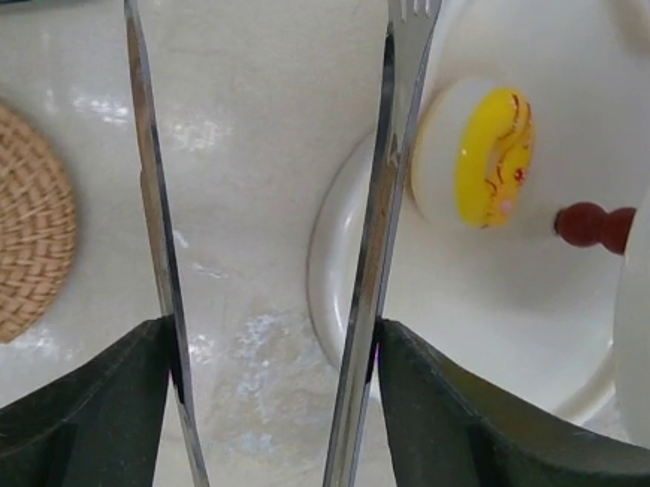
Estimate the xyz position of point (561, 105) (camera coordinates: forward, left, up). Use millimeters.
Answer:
(321, -124, 73)

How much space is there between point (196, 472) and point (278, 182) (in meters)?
0.14

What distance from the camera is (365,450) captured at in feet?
1.05

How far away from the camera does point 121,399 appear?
99mm

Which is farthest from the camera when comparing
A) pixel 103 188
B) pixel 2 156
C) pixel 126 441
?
pixel 103 188

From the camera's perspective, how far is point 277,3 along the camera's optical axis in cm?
23.7

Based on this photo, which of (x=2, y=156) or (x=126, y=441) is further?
(x=2, y=156)

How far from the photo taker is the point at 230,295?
258mm

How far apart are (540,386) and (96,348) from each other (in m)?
0.26

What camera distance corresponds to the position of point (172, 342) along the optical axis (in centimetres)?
14.5

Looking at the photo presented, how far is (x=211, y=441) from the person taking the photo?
0.890ft

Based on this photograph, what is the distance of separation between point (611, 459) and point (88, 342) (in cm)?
21.2

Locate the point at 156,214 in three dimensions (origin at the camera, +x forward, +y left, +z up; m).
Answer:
(0.233, 0.068, 0.012)

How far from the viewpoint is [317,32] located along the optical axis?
0.816 ft

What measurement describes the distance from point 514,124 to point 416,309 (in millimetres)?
104

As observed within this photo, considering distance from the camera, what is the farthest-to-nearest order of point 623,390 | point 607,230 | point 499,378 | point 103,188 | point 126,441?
point 499,378 > point 607,230 > point 103,188 > point 623,390 > point 126,441

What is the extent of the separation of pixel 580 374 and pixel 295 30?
0.926 feet

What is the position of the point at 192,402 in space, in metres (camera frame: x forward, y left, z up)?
(0.260, 0.060, -0.072)

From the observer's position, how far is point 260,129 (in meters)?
0.25

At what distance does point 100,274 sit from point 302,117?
0.350 feet

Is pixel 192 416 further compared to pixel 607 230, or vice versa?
pixel 607 230

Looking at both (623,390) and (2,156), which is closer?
(623,390)

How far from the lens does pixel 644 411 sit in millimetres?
162
